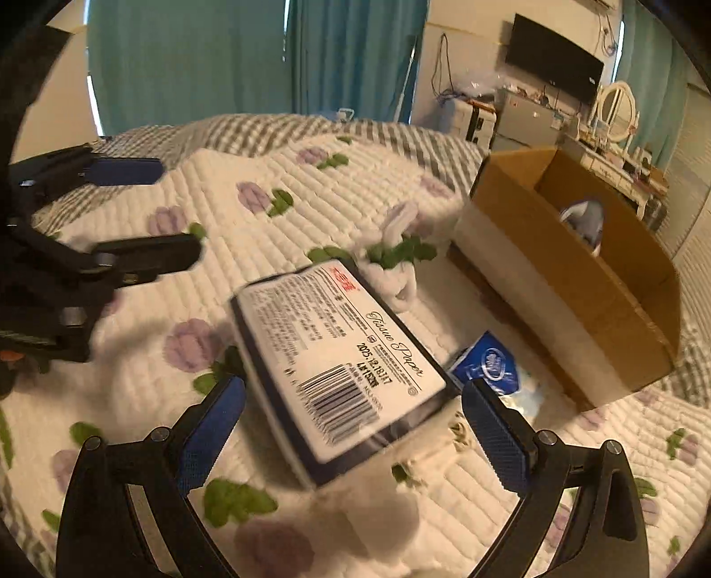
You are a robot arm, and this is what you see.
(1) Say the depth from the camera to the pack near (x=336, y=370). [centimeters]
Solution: Around 11.4 centimeters
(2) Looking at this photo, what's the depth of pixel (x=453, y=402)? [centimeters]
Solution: Around 11.2 centimeters
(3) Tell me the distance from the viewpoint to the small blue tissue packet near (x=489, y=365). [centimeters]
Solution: Around 16.4 centimeters
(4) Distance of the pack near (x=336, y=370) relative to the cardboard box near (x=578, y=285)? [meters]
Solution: Around 0.163 meters
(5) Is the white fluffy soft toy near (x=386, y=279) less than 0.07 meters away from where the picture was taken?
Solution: No
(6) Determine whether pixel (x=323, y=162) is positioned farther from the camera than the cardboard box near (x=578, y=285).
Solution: Yes
